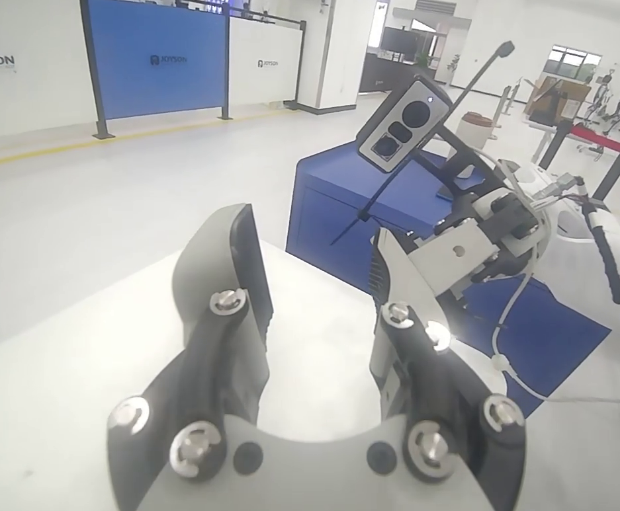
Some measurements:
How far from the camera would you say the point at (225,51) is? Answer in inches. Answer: 128.5 in
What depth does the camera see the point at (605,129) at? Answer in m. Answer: 4.404 m
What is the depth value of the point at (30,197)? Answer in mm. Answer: 1868 mm
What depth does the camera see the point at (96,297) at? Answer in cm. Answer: 49.1 cm
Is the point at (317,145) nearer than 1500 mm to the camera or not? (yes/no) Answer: No
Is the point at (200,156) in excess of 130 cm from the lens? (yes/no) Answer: Yes
